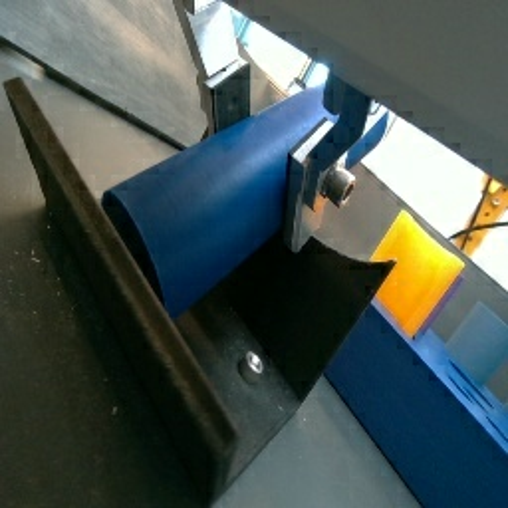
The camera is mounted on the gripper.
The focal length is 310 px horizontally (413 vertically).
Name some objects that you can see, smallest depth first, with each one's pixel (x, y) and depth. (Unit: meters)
- black metal bracket: [231, 372]; 0.133 m
- yellow plastic sheet: [423, 270]; 0.217 m

